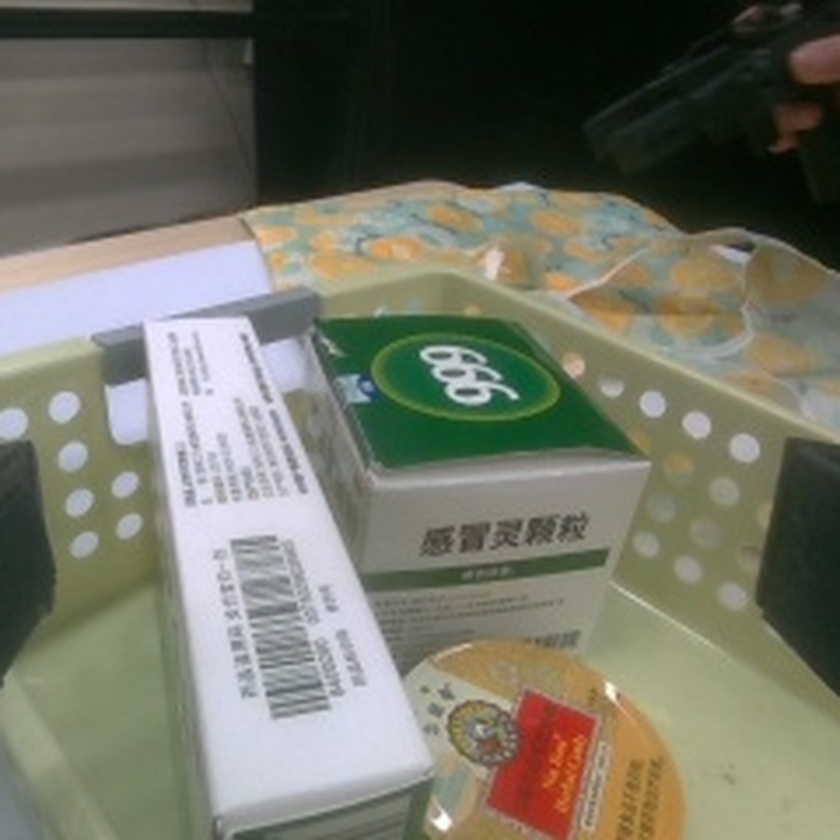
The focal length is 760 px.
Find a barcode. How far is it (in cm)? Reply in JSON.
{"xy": [295, 691], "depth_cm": 10.5}
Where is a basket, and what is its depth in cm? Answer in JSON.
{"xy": [789, 775], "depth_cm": 20.8}
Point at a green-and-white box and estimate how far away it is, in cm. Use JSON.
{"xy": [484, 477], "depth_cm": 18.5}
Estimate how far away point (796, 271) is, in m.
0.491
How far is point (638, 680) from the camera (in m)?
0.233
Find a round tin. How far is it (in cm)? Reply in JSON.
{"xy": [558, 771], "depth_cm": 17.7}
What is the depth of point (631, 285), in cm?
51.7
